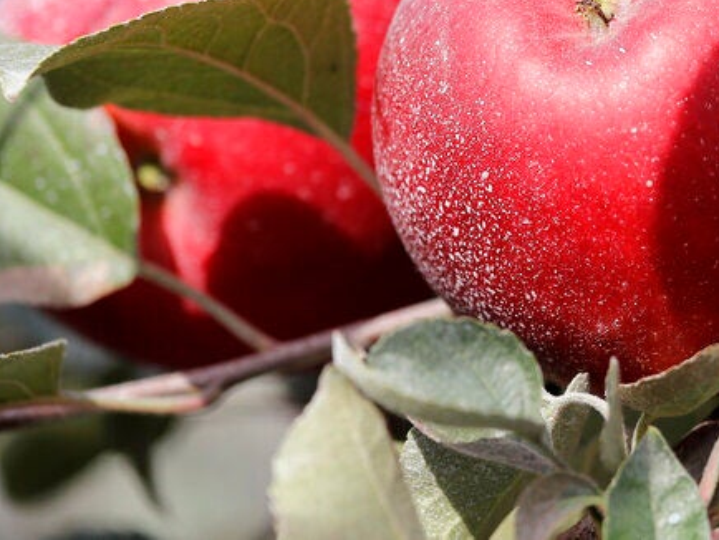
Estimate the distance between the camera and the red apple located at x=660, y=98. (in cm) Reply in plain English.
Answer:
I'd say 30.4cm.
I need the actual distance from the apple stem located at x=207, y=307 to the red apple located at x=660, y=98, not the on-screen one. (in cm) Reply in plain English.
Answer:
It's about 10.9cm.
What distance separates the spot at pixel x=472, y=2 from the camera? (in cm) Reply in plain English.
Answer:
About 31.2cm.
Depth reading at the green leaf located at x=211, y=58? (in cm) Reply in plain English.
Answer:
34.9cm.
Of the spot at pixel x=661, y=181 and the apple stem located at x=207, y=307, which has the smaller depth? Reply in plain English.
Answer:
The spot at pixel x=661, y=181 is nearer the lens.
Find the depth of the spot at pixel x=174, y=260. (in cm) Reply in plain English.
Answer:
38.8cm or so.
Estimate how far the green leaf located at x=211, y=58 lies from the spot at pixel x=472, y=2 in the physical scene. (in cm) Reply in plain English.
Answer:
Close to 5.5cm.
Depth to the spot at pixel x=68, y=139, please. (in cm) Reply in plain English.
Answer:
38.2cm, roughly.
